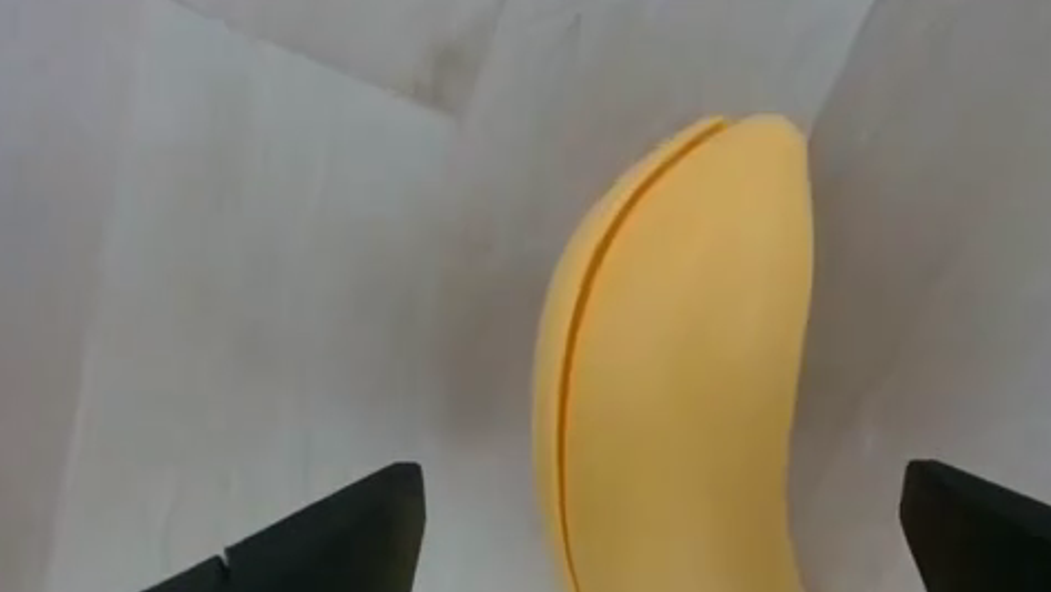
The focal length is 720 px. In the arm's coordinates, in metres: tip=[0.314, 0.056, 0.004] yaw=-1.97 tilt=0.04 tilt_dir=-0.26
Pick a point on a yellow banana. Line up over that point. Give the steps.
Yellow banana: pixel (679, 413)
Where the gripper would land: (670, 500)
Offset right in the picture ≈ -0.001 m
Offset up in the picture ≈ 0.020 m
Picture right, in the arm's axes = (cos(yaw), sin(yaw)) = (cos(-1.97), sin(-1.97)) = (-0.389, -0.921)
Picture up, in the arm's axes = (-sin(yaw), cos(yaw)) = (0.921, -0.389)
Move = offset right · picture right + offset up · picture up = -0.001 · (-0.389, -0.921) + 0.020 · (0.921, -0.389) = (0.019, -0.007) m
Goal = tip + move = (0.314, 0.056) + (0.019, -0.007) = (0.333, 0.049) m
Distance to move = √(0.019² + (-0.007)²) = 0.02025 m
Already lined up (within 0.02 m)? 0.02025 ≥ 0.02, so no
